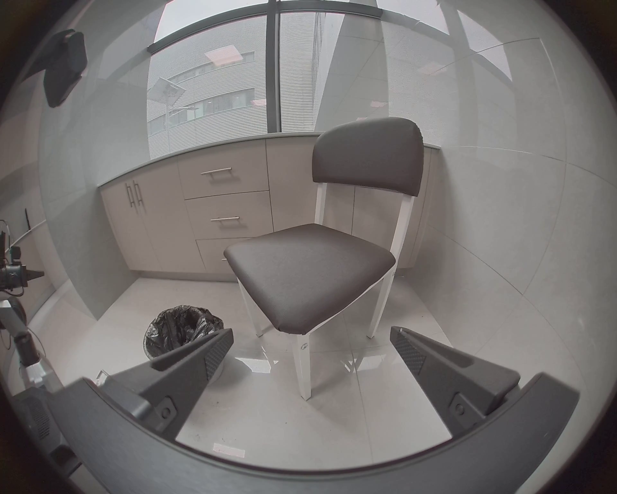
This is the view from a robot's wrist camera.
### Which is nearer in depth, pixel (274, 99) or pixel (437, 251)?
pixel (437, 251)

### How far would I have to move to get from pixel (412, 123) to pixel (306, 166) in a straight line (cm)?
~43.7 cm

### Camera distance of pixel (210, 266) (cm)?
~88.4 cm

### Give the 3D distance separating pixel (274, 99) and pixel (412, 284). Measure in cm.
~144.4 cm

